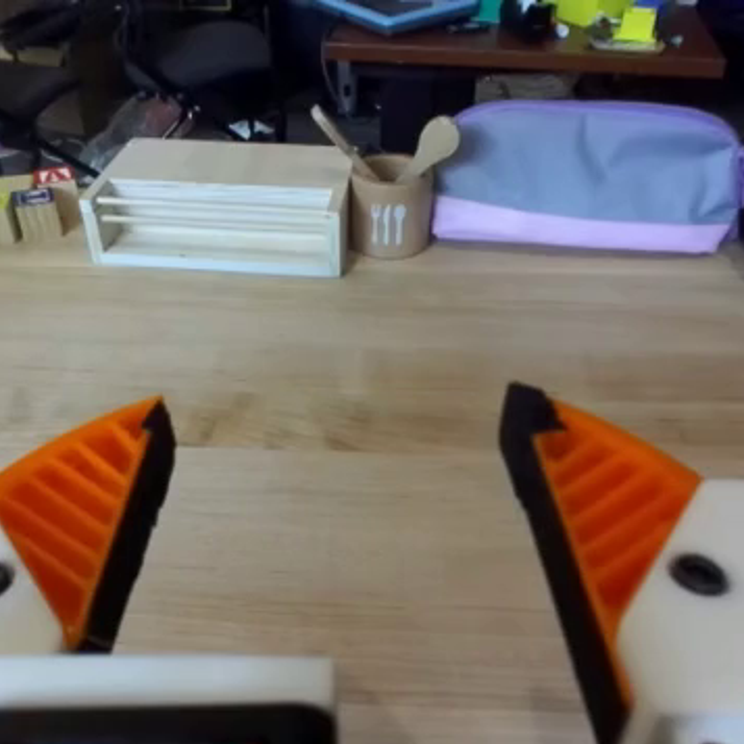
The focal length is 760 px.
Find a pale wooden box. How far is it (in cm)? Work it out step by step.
Position in the image: (199, 205)
Opposite edges: (82, 199), (346, 212)
Span in the image = √((346 - 82)² + (212 - 199)²) = 264 px
Actual span ≈ 19.1 cm
Distance from the camera = focal length × actual span / span in the image = 760 × 19.1 / 264 = 55.0 cm
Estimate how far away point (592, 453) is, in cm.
15.8
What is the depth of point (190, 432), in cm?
42.8
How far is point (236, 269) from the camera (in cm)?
56.4
